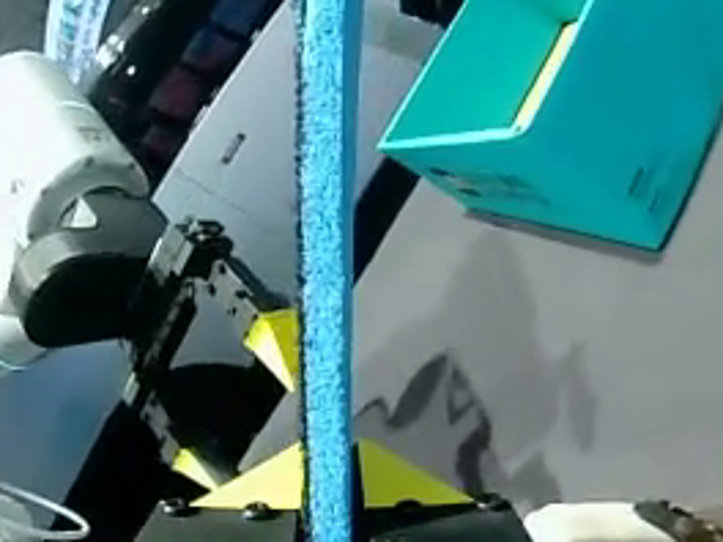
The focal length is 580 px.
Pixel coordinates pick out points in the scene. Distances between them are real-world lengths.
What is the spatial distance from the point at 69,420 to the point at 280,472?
2.865 metres

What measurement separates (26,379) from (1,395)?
0.183m

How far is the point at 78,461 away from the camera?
255.7 centimetres

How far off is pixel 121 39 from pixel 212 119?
58.1cm

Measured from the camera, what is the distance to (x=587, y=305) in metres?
0.419

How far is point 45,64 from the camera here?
405 millimetres

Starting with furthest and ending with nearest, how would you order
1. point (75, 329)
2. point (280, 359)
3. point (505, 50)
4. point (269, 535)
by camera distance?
point (505, 50)
point (75, 329)
point (280, 359)
point (269, 535)

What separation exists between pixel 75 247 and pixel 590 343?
0.341 m

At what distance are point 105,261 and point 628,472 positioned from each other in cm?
31.6

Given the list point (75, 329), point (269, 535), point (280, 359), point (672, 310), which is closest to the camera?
point (269, 535)

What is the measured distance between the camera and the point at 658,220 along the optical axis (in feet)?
1.192

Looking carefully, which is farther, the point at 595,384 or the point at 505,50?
the point at 505,50

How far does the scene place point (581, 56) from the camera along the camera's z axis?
1.071 feet

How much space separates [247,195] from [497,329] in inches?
84.21

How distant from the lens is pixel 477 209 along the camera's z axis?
2.181 ft

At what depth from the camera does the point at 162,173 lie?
8.510 ft

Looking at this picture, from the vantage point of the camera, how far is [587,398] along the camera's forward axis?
0.366m

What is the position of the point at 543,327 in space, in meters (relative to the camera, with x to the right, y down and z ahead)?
(0.148, 0.047, 0.457)

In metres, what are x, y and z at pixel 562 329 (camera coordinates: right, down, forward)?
(0.156, 0.047, 0.432)

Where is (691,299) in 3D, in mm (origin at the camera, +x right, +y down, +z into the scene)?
(207, 20, 322)

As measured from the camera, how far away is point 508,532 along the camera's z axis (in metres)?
0.082

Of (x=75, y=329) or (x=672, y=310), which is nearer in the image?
(x=75, y=329)

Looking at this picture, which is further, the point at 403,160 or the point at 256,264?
the point at 256,264
